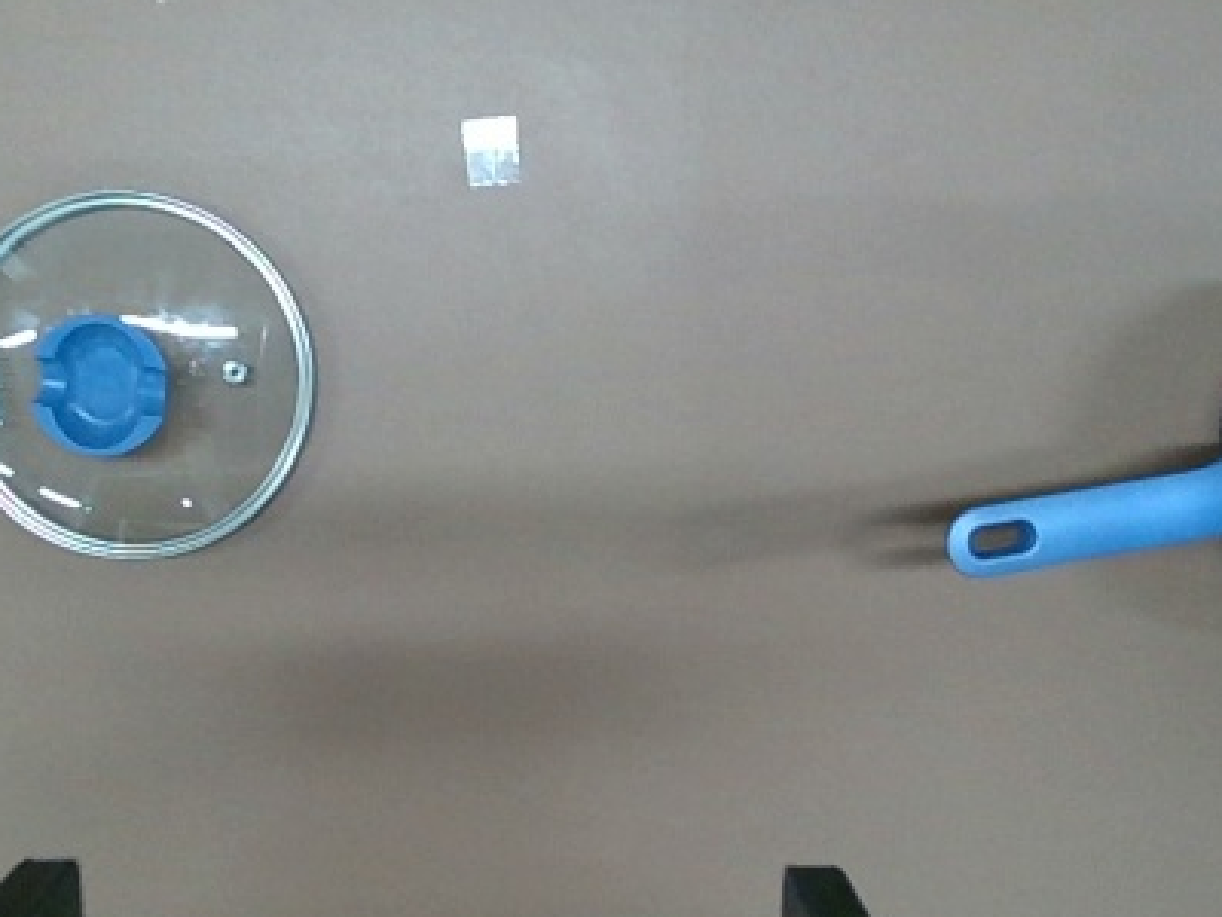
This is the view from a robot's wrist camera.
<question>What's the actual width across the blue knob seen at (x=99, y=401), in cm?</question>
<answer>5.4</answer>
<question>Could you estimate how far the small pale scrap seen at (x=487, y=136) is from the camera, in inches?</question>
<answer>21.7</answer>
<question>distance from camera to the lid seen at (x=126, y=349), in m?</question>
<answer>0.507</answer>
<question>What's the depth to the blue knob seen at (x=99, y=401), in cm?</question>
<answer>51.1</answer>
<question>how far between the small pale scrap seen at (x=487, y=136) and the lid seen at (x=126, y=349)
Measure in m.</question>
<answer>0.190</answer>
